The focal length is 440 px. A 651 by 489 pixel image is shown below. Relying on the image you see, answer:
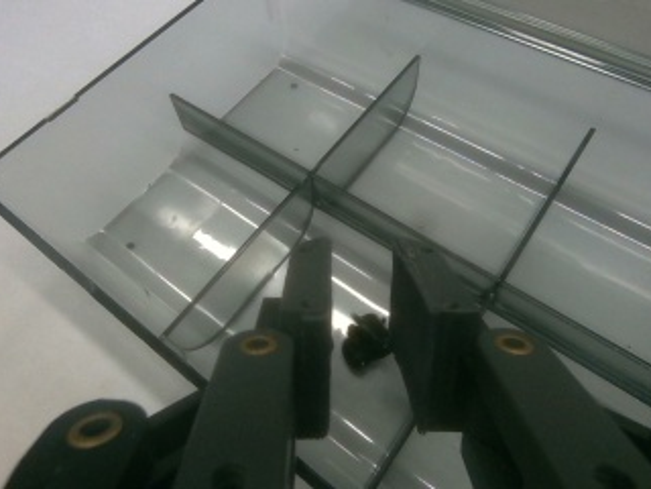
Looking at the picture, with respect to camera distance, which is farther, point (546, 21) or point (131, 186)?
point (546, 21)

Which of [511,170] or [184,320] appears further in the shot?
[511,170]

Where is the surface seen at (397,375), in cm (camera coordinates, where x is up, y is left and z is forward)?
(-3.7, -2.0, 12.4)

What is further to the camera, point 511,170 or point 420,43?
point 420,43

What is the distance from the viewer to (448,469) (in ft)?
0.37

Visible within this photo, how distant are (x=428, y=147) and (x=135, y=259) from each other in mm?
109

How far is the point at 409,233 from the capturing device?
134 mm

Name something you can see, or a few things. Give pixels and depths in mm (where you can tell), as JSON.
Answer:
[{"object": "small black screws", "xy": [365, 339], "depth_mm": 124}, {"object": "clear divided box", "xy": [45, 172]}]

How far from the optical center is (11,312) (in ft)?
0.47

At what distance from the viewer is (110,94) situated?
0.425 ft

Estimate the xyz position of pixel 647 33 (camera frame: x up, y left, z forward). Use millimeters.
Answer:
(89, -136, 186)

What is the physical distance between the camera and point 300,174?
0.13 metres

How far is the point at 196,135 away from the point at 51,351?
3.37 inches

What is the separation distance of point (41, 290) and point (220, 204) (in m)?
0.07

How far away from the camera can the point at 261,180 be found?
0.517 feet

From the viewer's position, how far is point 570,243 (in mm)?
140

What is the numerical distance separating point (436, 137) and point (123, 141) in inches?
4.23

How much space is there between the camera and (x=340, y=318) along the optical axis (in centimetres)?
13.3
